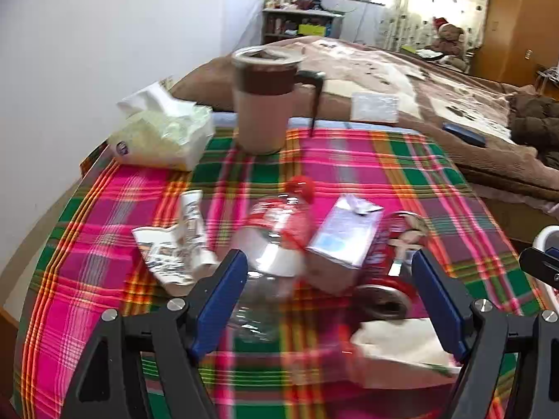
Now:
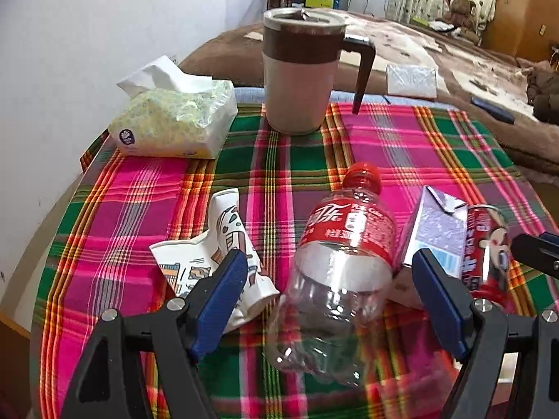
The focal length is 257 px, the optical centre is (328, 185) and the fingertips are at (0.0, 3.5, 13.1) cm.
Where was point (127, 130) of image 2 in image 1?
[122, 143]
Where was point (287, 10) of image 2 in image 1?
[255, 48]
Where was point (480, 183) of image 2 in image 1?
[424, 198]
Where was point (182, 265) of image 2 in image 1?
[154, 244]
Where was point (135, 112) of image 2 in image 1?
[130, 129]
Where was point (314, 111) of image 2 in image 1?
[274, 135]
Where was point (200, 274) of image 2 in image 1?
[167, 253]
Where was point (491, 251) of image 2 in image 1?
[402, 249]
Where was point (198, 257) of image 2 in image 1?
[168, 240]
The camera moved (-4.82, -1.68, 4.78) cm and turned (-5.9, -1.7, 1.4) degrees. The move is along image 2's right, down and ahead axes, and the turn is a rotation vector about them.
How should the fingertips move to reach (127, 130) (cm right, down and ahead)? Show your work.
Same point in image 1: (122, 143)
Lens distortion: too large to triangulate
Estimated depth ≈ 20.6 cm
Right of the camera ≈ -21.4 cm
Down from the camera ≈ -5.8 cm
From the fingertips = (right, down, depth) - fingertips = (-21.4, -5.8, 20.6) - (0.0, 3.5, 13.1) = (-21.4, -9.3, 7.5) cm
Would the fingertips close on that exact spot? no
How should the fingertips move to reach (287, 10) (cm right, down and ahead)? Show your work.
Same point in image 1: (255, 48)
Lens distortion: too large to triangulate
Estimated depth ≈ 22.4 cm
Right of the camera ≈ -4.3 cm
Down from the camera ≈ -18.6 cm
From the fingertips = (right, down, depth) - fingertips = (-4.3, -18.6, 22.4) - (0.0, 3.5, 13.1) = (-4.3, -22.1, 9.3) cm
Would the fingertips close on that exact spot? no
